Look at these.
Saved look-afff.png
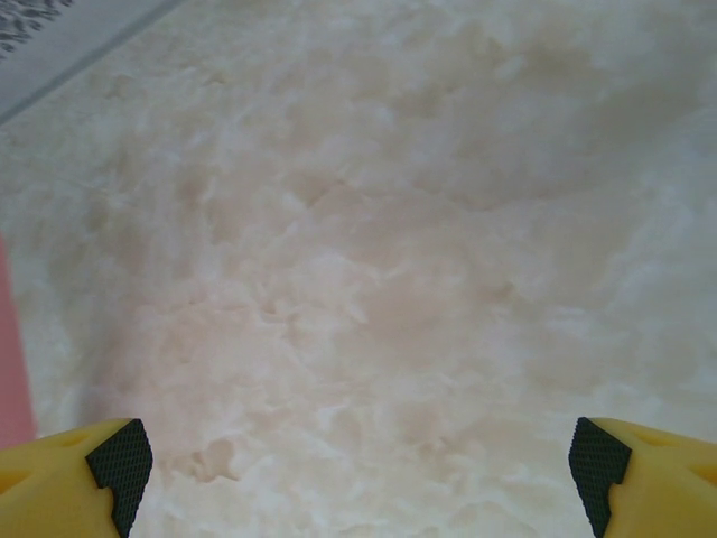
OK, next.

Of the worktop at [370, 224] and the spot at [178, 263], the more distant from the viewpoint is the spot at [178, 263].
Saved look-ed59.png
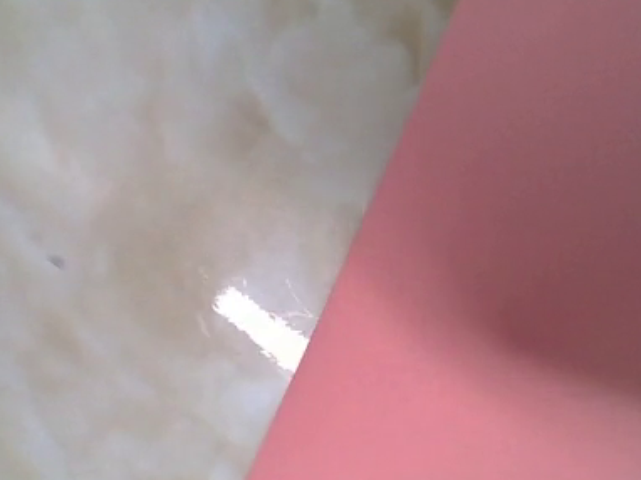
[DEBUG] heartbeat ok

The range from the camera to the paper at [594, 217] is 5 inches.
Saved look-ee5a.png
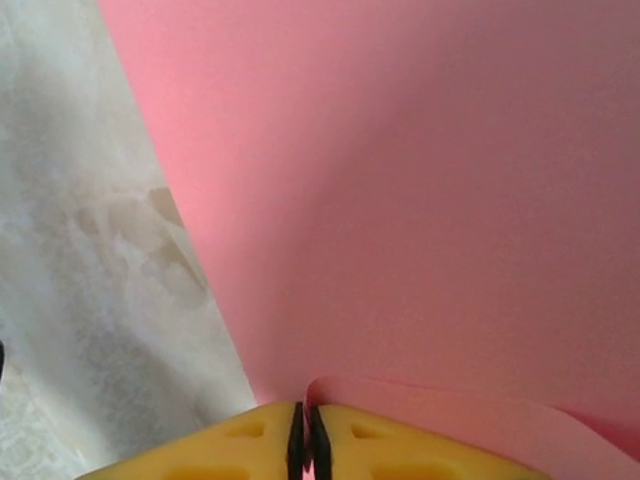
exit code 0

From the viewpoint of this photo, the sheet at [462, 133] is 2 inches away.
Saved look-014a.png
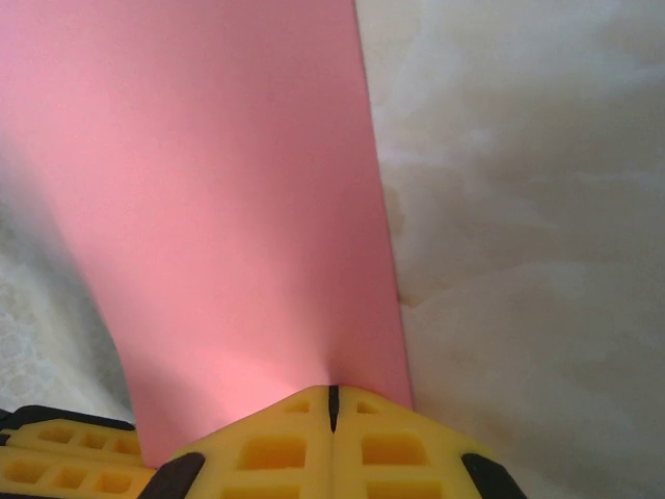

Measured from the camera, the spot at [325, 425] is 3 inches away.
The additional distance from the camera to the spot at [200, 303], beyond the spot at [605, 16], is 3 inches.
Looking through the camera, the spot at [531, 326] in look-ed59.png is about 5 inches away.
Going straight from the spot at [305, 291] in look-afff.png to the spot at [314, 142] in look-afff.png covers 4 inches.
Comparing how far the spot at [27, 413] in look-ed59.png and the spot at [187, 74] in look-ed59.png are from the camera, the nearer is the spot at [187, 74] in look-ed59.png.
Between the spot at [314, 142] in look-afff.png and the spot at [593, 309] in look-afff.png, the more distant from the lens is the spot at [314, 142] in look-afff.png.
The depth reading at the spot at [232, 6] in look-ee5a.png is 3 inches.
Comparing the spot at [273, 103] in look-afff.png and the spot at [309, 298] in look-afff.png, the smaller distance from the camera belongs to the spot at [309, 298] in look-afff.png.
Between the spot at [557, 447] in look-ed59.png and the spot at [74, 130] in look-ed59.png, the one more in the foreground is the spot at [557, 447] in look-ed59.png.
